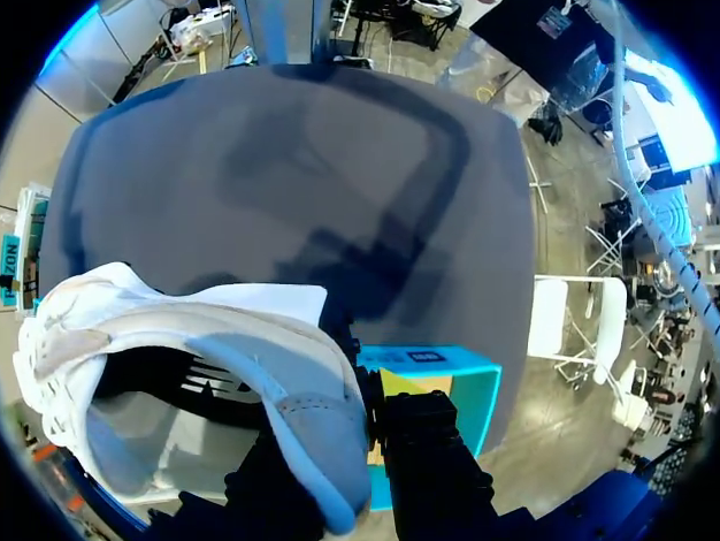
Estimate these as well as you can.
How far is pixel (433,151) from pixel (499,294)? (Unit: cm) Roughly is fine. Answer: Just about 35 cm.
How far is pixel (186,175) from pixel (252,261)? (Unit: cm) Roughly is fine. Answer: Just about 25 cm.
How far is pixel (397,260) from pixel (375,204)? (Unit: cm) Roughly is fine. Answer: Just about 11 cm.
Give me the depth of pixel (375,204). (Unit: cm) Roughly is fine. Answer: It's roughly 45 cm from the lens.
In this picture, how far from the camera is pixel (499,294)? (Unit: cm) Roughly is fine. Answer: Roughly 48 cm from the viewpoint.
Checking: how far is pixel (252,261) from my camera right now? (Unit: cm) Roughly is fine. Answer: Pixel (252,261) sits about 41 cm away.
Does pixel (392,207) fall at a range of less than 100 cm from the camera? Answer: Yes.
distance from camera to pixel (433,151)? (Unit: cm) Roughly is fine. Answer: 47 cm from the camera.
